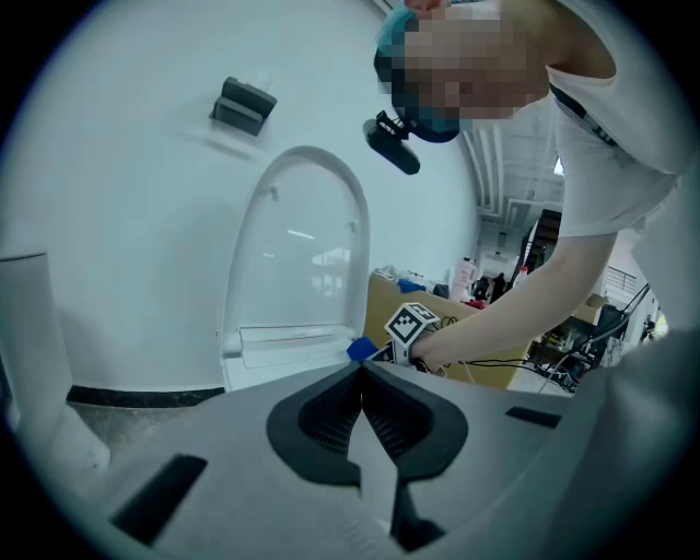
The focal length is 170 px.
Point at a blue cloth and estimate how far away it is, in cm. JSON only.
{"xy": [363, 349], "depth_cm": 39.1}
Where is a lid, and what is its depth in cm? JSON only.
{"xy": [300, 252], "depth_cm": 40.3}
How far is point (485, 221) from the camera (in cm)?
331.9
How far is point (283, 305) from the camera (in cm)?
38.6
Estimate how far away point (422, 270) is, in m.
1.399
